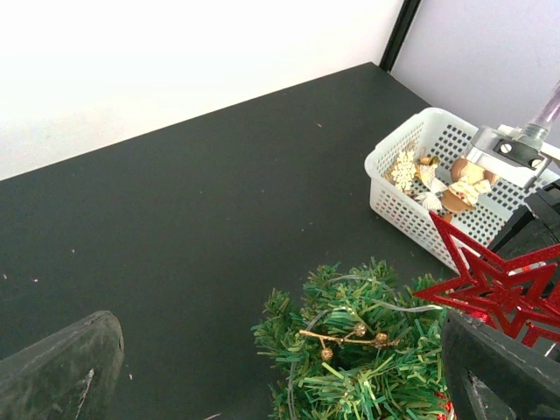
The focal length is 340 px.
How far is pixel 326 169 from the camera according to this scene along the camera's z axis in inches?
26.04

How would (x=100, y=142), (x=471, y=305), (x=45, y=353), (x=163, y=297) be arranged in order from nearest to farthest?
1. (x=45, y=353)
2. (x=471, y=305)
3. (x=163, y=297)
4. (x=100, y=142)

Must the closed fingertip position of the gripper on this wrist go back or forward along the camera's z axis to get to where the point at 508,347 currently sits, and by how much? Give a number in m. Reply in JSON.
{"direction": "back", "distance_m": 0.026}

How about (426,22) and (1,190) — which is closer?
(1,190)

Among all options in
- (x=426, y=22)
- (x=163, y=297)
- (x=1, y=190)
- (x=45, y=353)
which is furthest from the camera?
(x=426, y=22)

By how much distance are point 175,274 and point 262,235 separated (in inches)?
5.76

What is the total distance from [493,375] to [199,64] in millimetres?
655

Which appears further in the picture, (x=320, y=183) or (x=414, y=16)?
(x=414, y=16)

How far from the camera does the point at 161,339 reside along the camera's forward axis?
0.440 m

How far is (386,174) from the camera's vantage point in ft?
1.998

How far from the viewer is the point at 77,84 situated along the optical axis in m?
0.517

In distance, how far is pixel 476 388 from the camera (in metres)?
0.081

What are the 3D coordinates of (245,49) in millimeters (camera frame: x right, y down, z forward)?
(-69, -312, 656)

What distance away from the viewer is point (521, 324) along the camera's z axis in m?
0.150

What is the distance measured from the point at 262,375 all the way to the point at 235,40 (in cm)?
56.2

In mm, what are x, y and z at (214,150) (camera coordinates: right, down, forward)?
(-126, -118, 652)

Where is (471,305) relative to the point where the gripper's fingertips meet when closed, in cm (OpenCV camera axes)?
(9.0, 1.1, 6.7)

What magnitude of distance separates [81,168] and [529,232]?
0.627 meters

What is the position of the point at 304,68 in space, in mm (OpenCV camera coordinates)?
(53, -332, 791)

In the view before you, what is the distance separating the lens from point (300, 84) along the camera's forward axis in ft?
2.684

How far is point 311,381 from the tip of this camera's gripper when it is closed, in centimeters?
11.9

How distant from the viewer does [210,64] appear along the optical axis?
2.077 ft

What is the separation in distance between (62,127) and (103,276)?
10.24 inches

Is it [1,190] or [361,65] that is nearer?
[1,190]

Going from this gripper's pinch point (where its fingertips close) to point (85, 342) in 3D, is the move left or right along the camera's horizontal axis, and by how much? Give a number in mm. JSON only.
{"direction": "left", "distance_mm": 45}

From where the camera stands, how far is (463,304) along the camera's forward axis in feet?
0.537

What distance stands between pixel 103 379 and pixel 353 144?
682mm
